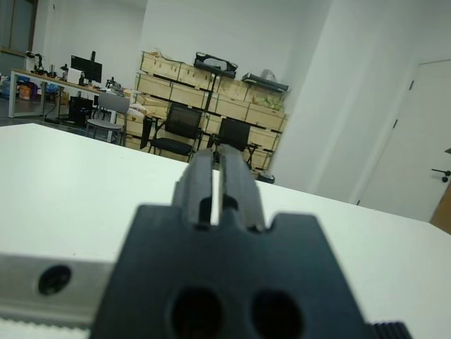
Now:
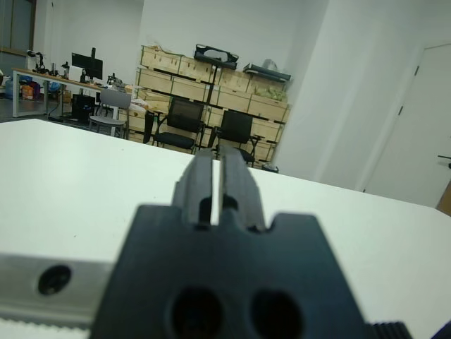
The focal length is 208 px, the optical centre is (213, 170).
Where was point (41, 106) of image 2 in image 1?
[38, 107]
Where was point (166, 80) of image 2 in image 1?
[165, 86]
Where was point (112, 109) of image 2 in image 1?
[109, 113]
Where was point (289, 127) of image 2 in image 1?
[286, 136]
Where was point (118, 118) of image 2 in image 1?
[115, 122]
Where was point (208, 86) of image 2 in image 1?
[206, 93]
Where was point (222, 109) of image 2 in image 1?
[220, 116]
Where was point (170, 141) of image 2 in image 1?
[168, 147]
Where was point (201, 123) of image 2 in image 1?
[199, 130]
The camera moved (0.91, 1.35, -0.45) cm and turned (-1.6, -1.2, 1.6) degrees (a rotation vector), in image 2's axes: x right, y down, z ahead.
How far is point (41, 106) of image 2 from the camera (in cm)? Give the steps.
Match in image 1: (38, 107)
Lens distortion: small
Without the rotation = (38, 107) rotated by (1.6, 1.2, -1.6) degrees = (42, 107)
Disparity in x = 42 − 41 = 1 px, too small to triangulate
Estimated depth ≈ 329.2 cm
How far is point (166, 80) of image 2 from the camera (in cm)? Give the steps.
Match in image 1: (165, 86)
Lens distortion: small
Without the rotation = (165, 86) rotated by (1.6, 1.2, -1.6) degrees = (167, 81)
Disparity in x = 167 − 166 = 1 px, too small to triangulate
Estimated depth ≈ 266.4 cm
